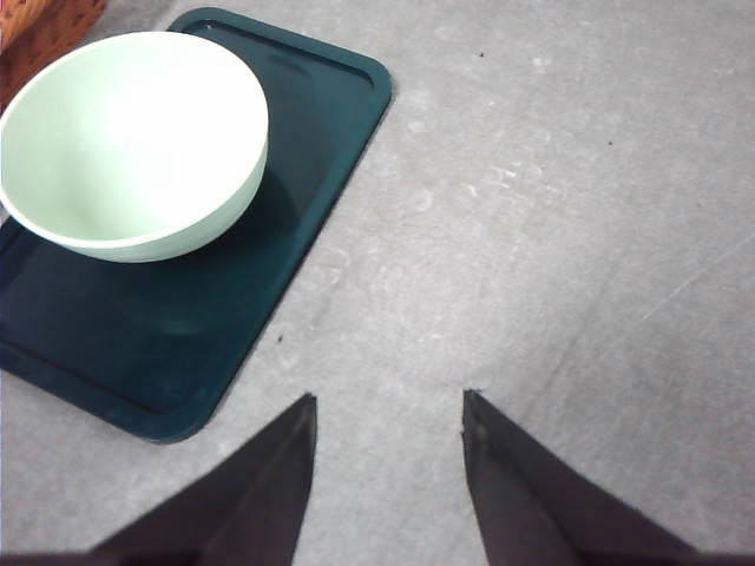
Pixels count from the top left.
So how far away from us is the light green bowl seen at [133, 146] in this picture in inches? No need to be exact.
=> 13 inches
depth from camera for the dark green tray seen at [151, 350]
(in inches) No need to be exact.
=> 11 inches
